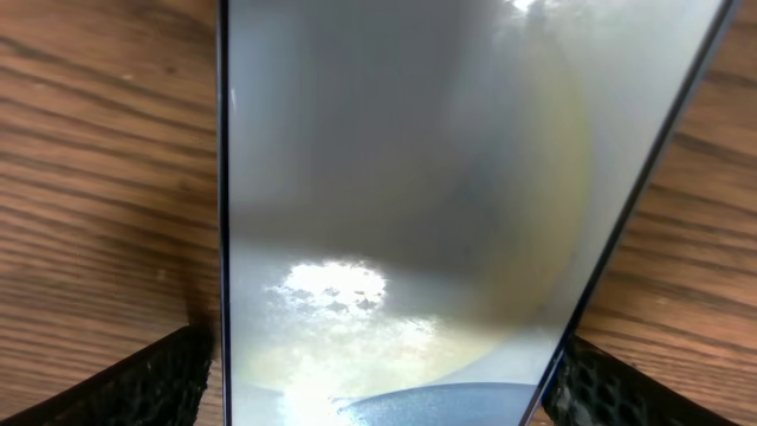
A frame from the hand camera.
you're the gripper. is the phone less than 4.3 centimetres from your fingertips? True or false?
False.
